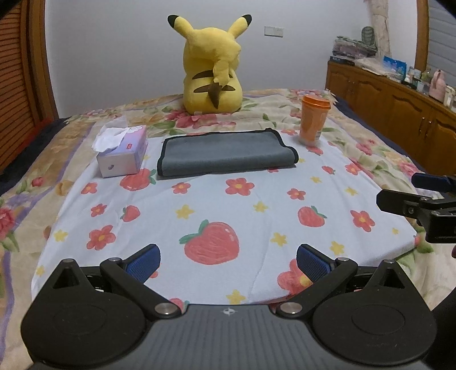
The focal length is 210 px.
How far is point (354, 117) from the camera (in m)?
0.893
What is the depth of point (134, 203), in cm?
35.4
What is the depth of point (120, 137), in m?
0.429
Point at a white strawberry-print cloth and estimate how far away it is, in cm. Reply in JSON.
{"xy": [228, 216], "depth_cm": 33.9}
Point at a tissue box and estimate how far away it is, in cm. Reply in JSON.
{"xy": [122, 154], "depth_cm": 39.3}
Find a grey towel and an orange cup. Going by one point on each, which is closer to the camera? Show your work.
Grey towel: pixel (227, 155), depth ≈ 45.3 cm
Orange cup: pixel (313, 121), depth ≈ 50.5 cm
Comparison: 45.3 < 50.5
Closer: grey towel
